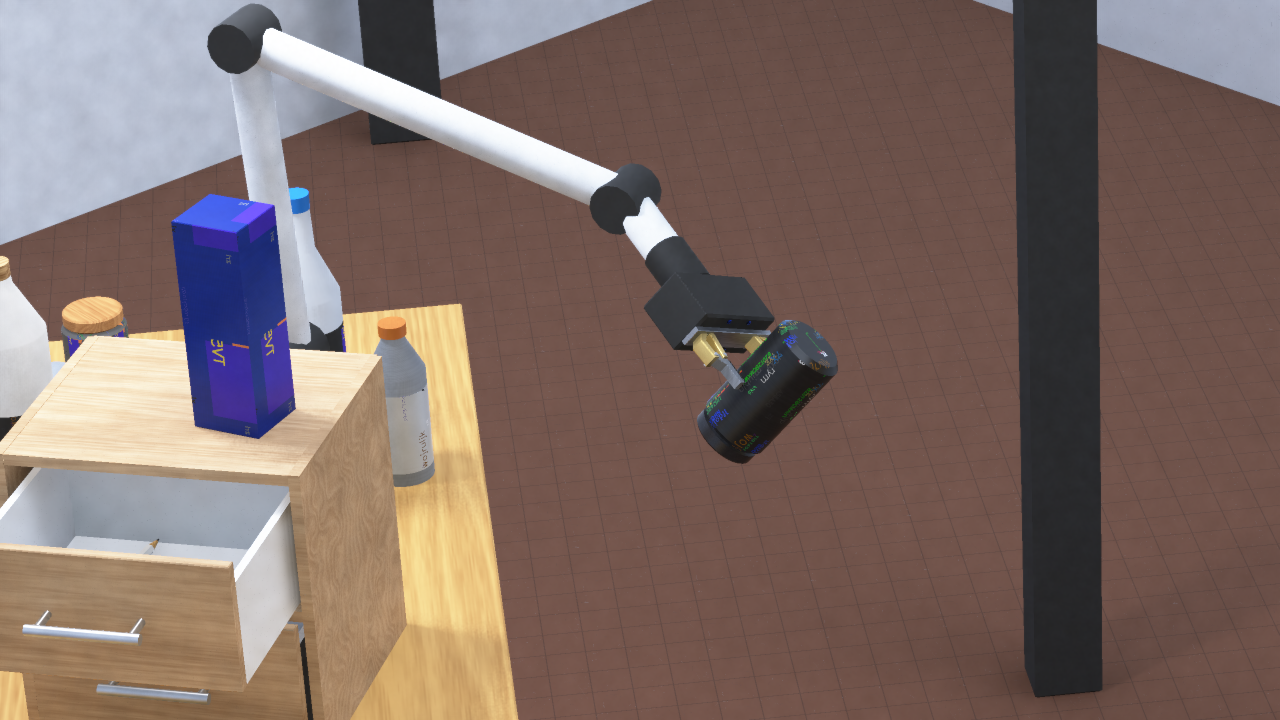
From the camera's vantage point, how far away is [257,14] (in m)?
4.17

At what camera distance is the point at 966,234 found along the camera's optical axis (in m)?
7.01

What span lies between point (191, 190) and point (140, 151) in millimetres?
112

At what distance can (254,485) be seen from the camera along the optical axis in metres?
3.98

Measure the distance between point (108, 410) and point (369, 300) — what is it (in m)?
2.93

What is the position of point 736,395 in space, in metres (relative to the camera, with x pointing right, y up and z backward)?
(0.094, -0.034, -4.075)

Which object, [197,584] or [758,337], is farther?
[758,337]

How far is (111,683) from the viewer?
396.0 cm

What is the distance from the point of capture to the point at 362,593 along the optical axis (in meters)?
4.05

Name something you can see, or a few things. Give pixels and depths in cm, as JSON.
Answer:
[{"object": "bottle", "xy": [405, 405], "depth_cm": 441.2}]

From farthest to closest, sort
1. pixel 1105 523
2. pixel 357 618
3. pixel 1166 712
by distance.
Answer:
1. pixel 1105 523
2. pixel 1166 712
3. pixel 357 618

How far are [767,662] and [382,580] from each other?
69.22 inches

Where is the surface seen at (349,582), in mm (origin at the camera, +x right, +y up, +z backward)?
(-278, -213, -4006)

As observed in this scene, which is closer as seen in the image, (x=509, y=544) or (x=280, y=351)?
(x=280, y=351)

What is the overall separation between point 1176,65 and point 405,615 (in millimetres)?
3689

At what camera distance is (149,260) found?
710.1 centimetres

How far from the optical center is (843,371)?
6.58 metres

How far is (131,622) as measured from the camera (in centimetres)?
378.0
